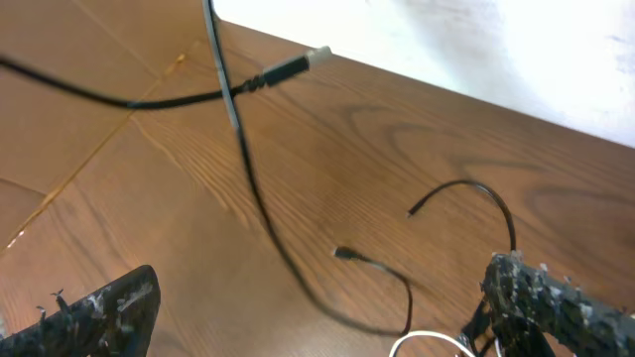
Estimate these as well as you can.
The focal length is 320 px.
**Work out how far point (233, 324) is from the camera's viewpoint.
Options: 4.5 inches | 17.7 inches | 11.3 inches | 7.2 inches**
17.7 inches

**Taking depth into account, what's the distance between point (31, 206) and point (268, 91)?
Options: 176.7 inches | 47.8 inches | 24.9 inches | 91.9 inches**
24.9 inches

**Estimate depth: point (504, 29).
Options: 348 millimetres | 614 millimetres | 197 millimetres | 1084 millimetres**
348 millimetres

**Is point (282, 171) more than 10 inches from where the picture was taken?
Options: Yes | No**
Yes

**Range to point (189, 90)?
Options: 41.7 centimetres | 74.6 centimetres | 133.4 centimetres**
74.6 centimetres

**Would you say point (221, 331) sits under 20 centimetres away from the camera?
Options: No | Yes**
No

